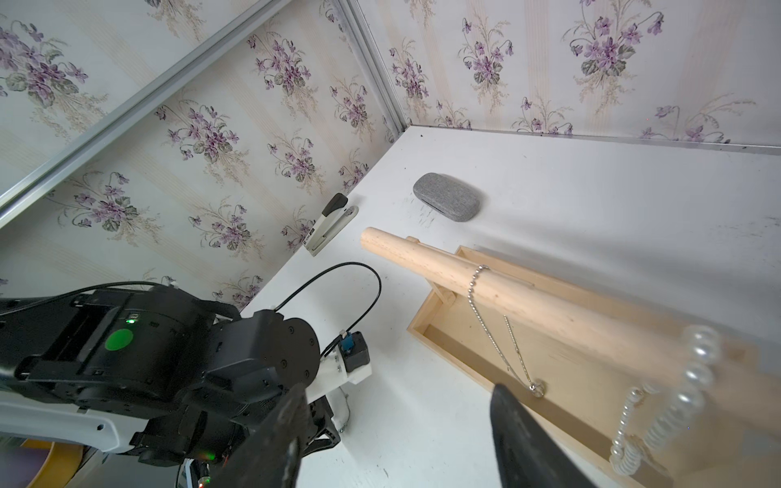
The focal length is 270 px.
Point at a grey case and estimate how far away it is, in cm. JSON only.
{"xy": [440, 190], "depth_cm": 53.3}
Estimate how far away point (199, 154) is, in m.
0.59
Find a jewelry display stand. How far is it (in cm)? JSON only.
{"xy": [598, 344], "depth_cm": 11.1}
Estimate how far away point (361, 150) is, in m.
0.84
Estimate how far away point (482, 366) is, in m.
0.35
